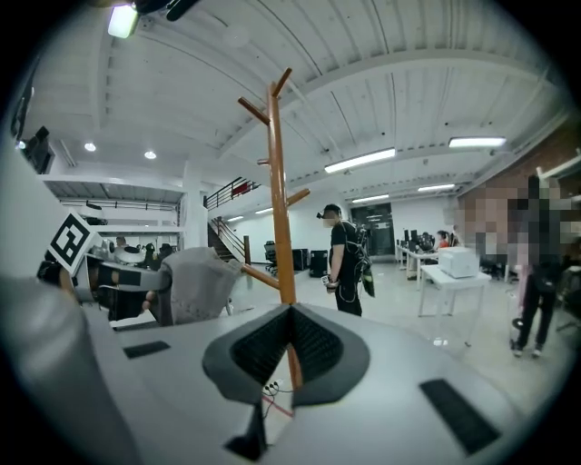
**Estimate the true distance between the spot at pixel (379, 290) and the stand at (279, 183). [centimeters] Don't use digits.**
three hundred twenty-four centimetres

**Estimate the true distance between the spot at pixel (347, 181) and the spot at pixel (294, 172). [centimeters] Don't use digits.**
one hundred fifty-five centimetres

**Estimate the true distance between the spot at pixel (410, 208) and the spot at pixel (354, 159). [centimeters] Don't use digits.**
three hundred sixty-nine centimetres

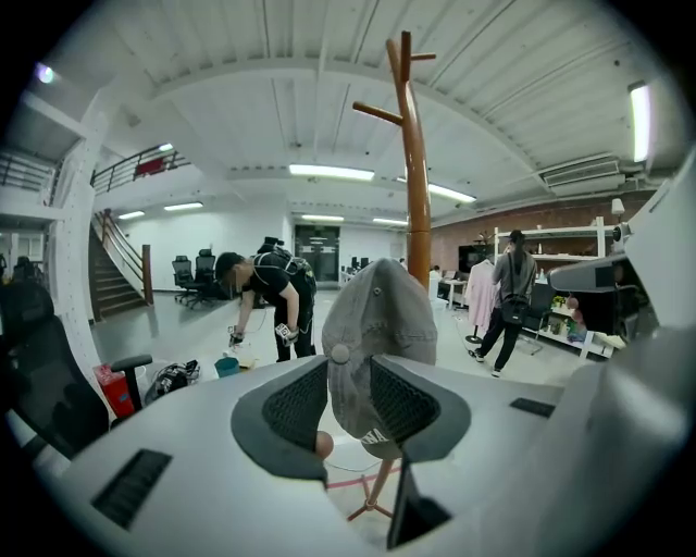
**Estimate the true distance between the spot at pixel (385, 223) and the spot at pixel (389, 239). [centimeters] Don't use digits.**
fifty-three centimetres

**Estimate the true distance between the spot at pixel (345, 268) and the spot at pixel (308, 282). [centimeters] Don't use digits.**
three hundred seventy-three centimetres

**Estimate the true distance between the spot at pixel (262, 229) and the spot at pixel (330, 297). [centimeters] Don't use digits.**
two hundred fifty centimetres

